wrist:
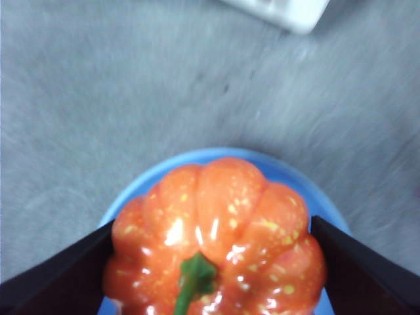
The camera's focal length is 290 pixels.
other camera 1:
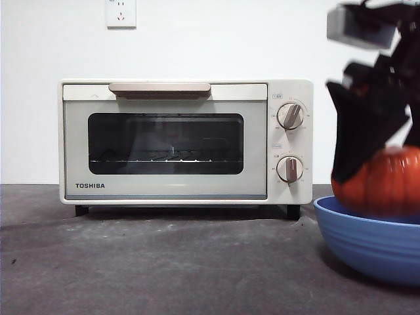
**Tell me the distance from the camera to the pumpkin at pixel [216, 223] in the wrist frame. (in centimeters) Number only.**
8.6

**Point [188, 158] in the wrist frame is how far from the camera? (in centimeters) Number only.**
16.0

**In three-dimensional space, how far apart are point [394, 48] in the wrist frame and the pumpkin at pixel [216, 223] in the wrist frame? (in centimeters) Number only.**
22.2

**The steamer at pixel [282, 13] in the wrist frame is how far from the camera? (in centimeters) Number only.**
20.1

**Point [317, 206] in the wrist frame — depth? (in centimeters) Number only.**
16.1

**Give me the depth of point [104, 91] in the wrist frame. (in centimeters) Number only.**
22.6

